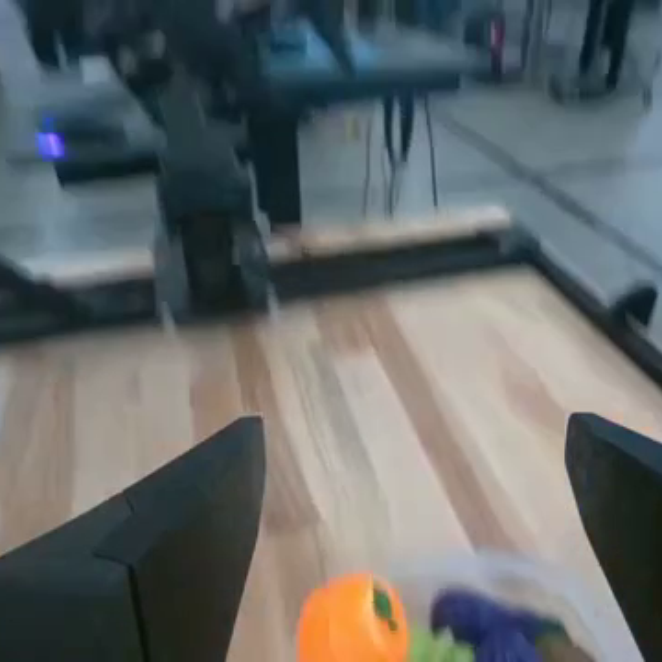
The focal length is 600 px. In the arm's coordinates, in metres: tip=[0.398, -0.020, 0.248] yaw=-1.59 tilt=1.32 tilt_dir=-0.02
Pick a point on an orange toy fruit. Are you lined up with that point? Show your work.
Orange toy fruit: at (352, 624)
Spot straight below the gripper: below the image
Gap right in the image ~ -0.010 m
Gap up in the image ~ 0.068 m
Image right, in the arm's axes = (cos(yaw), sin(yaw)) = (cos(-1.59), sin(-1.59)) = (-0.019, -1.000)
Image up, in the arm's axes = (-sin(yaw), cos(yaw)) = (1.000, -0.019)
Move = gap right * image right + gap up * image up = -0.010 * (-0.019, -1.000) + 0.068 * (1.000, -0.019) = (0.068, 0.009) m
Goal = tip + move = (0.398, -0.020) + (0.068, 0.009) = (0.466, -0.011) m
Distance to move = sqrt(0.068**2 + 0.009**2) = 0.069 m
Lined up (within 0.02 m)? 0.069 >= 0.02, so no
